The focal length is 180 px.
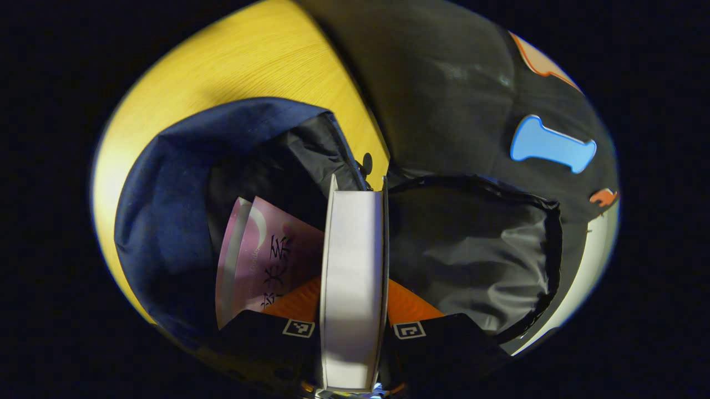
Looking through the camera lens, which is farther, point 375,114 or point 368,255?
point 375,114

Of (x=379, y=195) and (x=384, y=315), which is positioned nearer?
(x=384, y=315)

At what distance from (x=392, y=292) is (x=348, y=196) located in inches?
3.29

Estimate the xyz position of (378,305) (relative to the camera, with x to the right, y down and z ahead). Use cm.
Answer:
(1.3, 6.8, 8.7)

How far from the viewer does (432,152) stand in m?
0.407

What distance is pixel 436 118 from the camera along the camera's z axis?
294mm

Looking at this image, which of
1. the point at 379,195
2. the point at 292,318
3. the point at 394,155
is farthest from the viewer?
the point at 394,155

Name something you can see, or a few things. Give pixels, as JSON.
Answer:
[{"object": "pink cover", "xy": [266, 260]}]

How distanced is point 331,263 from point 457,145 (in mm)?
397

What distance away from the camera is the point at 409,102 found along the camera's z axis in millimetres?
284

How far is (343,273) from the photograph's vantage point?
0.328 feet

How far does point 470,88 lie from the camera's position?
0.606 feet

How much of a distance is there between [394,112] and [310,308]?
0.396m

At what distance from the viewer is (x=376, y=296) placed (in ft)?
0.297

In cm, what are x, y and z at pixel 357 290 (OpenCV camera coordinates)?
(0.1, 5.9, 9.4)

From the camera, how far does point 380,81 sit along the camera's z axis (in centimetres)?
25.5

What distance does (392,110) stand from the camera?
32.5cm

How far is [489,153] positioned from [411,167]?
0.243m
